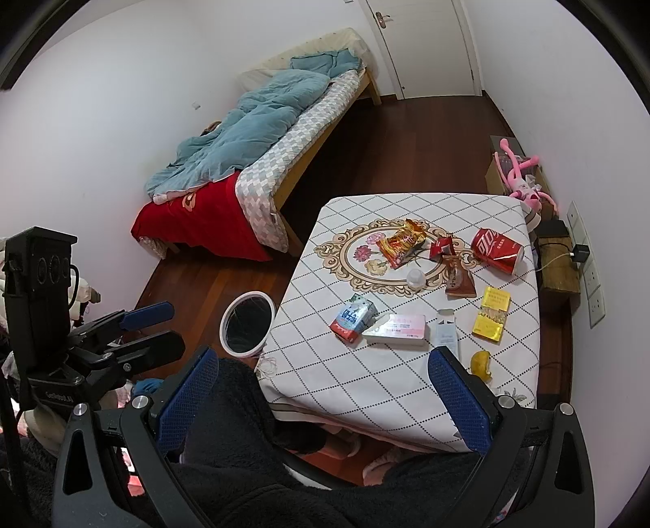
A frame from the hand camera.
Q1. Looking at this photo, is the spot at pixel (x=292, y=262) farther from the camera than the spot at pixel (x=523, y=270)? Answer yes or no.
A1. yes

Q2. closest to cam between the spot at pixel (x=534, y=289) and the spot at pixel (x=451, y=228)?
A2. spot at pixel (x=534, y=289)

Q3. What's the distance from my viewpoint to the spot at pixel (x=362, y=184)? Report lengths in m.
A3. 1.44

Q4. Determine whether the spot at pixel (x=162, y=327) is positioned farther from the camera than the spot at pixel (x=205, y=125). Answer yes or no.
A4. no

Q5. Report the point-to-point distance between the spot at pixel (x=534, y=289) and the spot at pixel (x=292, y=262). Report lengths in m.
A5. 1.10

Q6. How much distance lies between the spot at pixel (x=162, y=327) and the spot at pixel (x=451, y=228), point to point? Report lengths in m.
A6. 1.77

